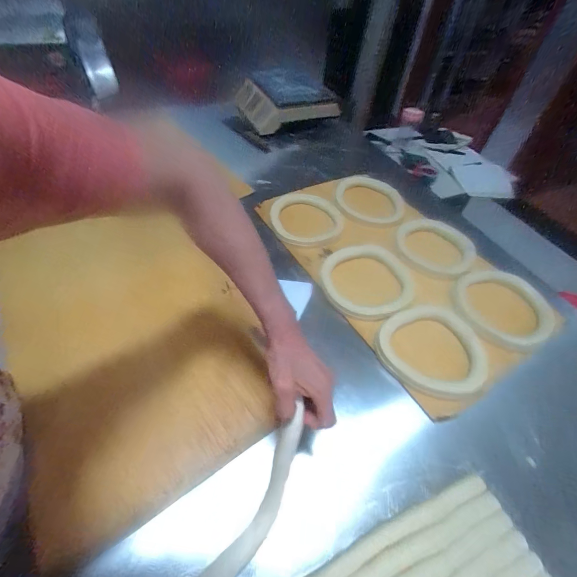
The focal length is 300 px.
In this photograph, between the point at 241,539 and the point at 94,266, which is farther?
the point at 94,266

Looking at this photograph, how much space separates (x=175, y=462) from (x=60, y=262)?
45.0 centimetres

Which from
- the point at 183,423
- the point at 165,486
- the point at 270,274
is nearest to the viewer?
the point at 270,274

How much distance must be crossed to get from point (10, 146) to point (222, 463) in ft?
1.490

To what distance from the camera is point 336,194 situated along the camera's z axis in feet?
3.318

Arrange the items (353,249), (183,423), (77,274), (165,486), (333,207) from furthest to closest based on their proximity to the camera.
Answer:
(333,207)
(353,249)
(77,274)
(183,423)
(165,486)

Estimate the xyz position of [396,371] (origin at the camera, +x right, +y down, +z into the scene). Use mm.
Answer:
(204, 157, 564)

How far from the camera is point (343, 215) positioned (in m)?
0.936

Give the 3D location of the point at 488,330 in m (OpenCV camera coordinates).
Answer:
(0.449, 0.093, 0.673)

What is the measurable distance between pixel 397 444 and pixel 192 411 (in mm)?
857

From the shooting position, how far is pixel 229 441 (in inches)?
18.70

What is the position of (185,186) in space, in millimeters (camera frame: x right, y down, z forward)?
(-100, -99, 290)

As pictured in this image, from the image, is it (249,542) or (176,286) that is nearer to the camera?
(249,542)

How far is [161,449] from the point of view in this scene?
1.510 ft

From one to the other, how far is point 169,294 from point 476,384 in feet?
2.048

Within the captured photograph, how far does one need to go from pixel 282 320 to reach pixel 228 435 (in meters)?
0.243

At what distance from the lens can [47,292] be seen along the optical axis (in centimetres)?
58.9

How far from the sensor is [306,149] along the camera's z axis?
53.11 inches

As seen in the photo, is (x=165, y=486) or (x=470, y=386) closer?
(x=165, y=486)

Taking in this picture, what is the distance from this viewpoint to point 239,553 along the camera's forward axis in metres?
0.381

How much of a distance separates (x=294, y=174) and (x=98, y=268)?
3.120 feet

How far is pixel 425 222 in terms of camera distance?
0.934 metres

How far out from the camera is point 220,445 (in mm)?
472
